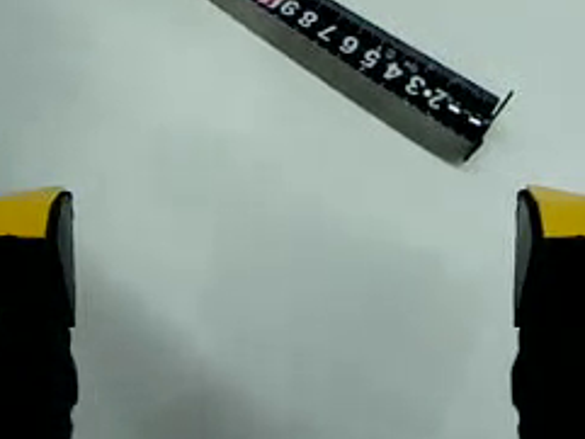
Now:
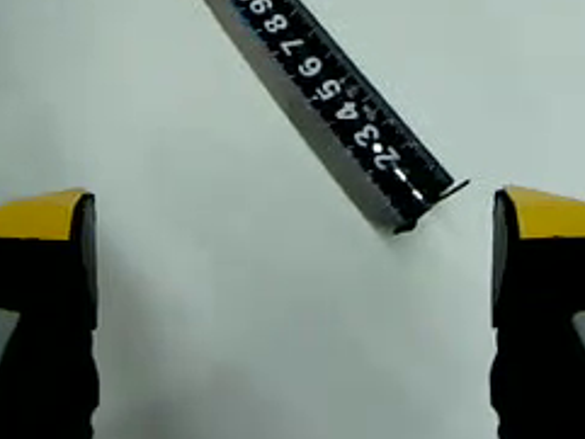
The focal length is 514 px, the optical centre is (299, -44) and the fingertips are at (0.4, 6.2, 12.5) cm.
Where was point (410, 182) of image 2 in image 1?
[464, 112]
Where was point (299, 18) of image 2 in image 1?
[326, 8]
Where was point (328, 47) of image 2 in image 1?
[358, 24]
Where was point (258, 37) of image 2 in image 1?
[298, 34]
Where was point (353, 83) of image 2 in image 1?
[389, 47]
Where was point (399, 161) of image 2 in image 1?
[448, 98]
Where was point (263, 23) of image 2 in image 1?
[297, 21]
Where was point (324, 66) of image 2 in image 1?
[360, 41]
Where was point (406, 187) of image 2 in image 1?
[463, 117]
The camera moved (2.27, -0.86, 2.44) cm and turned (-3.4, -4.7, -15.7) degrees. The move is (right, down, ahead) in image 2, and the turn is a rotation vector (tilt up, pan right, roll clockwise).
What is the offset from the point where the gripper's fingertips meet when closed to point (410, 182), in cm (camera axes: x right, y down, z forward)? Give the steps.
In image 1: (464, 112)
Lens distortion: too large to triangulate
Depth ~ 14.6 cm
Right of the camera ~ 3.4 cm
Down from the camera ~ 7.0 cm
From the fingertips = (right, down, depth) - fingertips = (3.4, 7.0, 14.6) - (0.4, 6.2, 12.5) = (3.0, 0.8, 2.1) cm
Between the fingers? no
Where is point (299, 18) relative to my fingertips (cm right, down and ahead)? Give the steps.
In image 1: (326, 8)
Lens distortion: small
Corrected for the turn = (326, 8) rotated by (3.4, 4.7, 15.7) degrees = (357, -11)
Disparity in x = 357 - 299 = 58 px
Pixels from centre = 357 - 299 = 58 px
Depth = (focal length * move right - pixels from centre * move ahead) / disparity = (514 * 2.27 - 58 * 2.44) / 58 = (1166.78 - 141.52) / 58 = 1025.26 / 58 = 17.7 cm
Right of the camera = (x - centre x) * depth / focal length = (299 - 299) * 17.7 / 514 = 0.0 cm
Down from the camera = (y - centre y) * depth / focal length = (18 - (-44)) * 17.7 / 514 = 2.1 cm
From the fingertips = (right, down, depth) - fingertips = (0.0, 2.1, 17.7) - (0.4, 6.2, 12.5) = (-0.4, -4.1, 5.2) cm
Between the fingers? no
